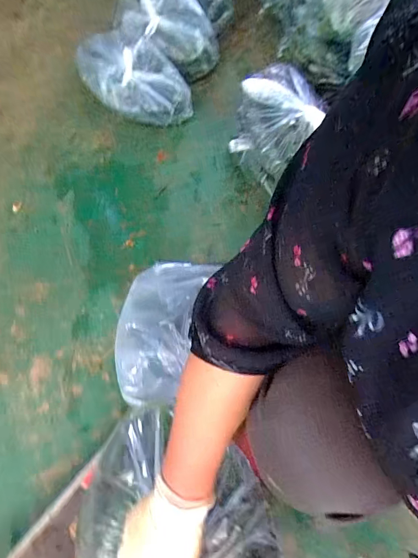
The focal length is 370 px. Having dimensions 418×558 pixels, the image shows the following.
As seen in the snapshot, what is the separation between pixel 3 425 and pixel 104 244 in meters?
0.418

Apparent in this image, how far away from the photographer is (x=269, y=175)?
2.723 feet

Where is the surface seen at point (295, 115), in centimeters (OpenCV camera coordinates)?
(18.5, -35.0, 78.8)

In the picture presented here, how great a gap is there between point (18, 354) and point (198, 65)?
88.7cm

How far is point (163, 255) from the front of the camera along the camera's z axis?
2.840 feet

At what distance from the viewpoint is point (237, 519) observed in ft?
1.406

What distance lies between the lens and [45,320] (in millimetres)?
773

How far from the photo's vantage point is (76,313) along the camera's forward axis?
2.540 feet

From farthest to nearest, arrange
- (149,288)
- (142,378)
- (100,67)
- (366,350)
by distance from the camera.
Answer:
(100,67)
(149,288)
(142,378)
(366,350)

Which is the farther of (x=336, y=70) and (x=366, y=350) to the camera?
(x=336, y=70)

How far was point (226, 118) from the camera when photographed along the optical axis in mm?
1046

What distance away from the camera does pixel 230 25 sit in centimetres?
110.0

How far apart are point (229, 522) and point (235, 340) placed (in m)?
0.242

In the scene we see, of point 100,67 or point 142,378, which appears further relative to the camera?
point 100,67

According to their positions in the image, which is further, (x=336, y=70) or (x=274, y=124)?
(x=336, y=70)

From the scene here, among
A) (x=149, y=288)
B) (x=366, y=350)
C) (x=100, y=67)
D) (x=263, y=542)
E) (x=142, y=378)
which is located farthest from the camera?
(x=100, y=67)

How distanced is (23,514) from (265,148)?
85.0cm

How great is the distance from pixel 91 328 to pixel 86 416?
173mm

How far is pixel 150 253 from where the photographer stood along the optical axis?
86.5cm

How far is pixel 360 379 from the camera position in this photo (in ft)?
0.682

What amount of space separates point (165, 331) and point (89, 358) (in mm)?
210

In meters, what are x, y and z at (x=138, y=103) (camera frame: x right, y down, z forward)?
(-0.177, -0.438, 0.916)

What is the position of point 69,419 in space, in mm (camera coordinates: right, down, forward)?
(-269, 269, 705)
